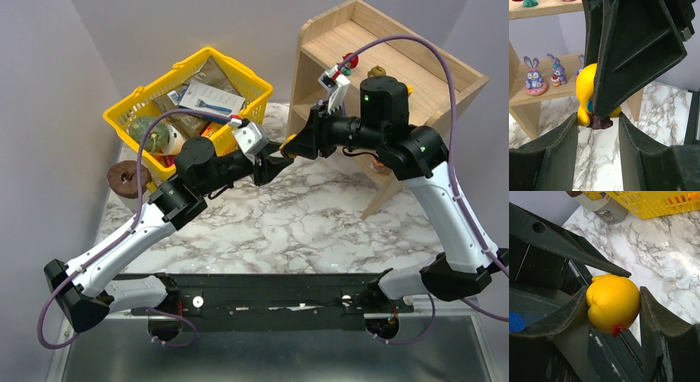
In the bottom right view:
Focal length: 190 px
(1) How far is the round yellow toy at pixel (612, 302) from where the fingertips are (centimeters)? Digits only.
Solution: 3.4
